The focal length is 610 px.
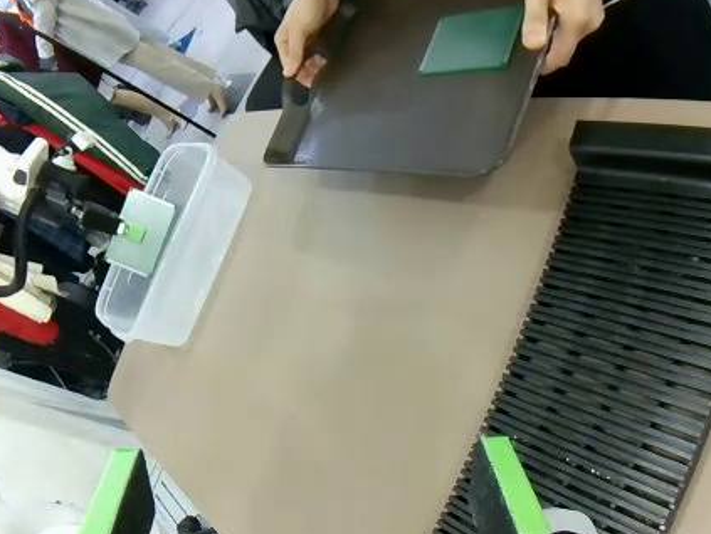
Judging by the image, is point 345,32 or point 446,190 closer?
point 446,190

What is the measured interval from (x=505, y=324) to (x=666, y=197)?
0.599 ft

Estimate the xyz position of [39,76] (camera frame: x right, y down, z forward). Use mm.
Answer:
(-1023, -639, 1738)

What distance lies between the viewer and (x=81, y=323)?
7.311ft

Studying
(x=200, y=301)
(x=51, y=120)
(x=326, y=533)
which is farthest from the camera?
(x=51, y=120)

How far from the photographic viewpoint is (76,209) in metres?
0.831

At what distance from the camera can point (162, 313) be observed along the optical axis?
2.852 ft

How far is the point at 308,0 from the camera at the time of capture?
0.747 m

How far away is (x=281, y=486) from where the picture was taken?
0.658 meters

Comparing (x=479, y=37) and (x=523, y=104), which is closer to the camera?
(x=523, y=104)

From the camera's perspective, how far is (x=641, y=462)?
1.246ft

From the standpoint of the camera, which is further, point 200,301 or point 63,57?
point 63,57

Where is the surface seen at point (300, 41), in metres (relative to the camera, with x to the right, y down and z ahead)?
(-0.068, -0.292, 0.744)

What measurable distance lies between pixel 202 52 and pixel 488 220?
396.6 cm

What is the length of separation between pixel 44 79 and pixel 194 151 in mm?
1158

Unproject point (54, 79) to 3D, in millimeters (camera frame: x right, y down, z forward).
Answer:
(-986, -634, 1779)

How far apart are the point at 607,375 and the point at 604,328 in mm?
38

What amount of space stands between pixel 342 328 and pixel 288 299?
12.1cm

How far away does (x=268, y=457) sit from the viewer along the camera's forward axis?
692 millimetres

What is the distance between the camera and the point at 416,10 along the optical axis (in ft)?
2.252

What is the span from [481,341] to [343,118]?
0.332 metres

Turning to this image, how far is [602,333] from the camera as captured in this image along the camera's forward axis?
443 millimetres

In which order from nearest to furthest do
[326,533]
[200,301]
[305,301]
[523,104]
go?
[523,104]
[326,533]
[305,301]
[200,301]
